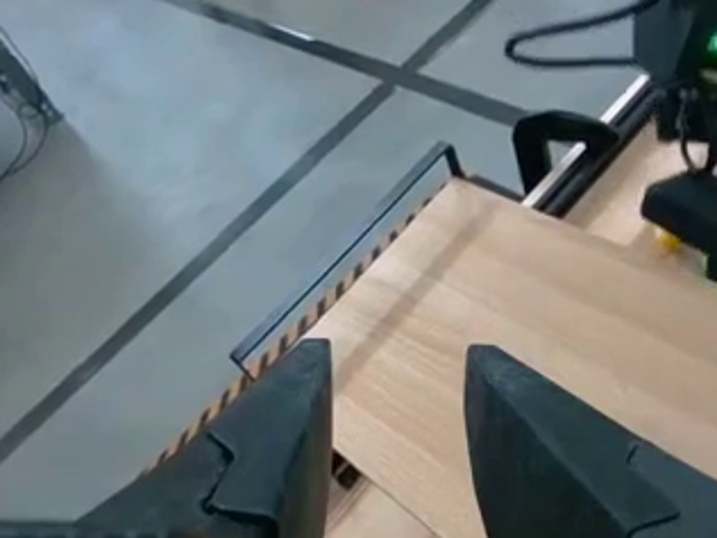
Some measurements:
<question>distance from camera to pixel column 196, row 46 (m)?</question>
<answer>2.97m</answer>
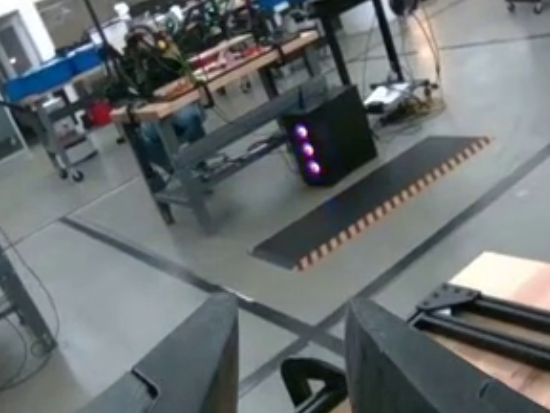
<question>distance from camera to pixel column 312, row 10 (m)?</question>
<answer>4.04m</answer>
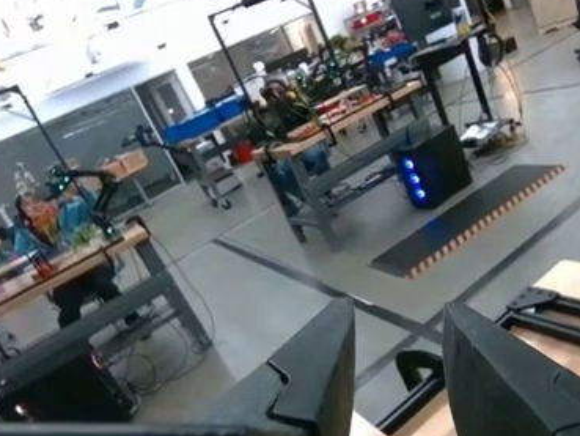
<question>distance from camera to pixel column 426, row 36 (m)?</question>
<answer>4.02m</answer>
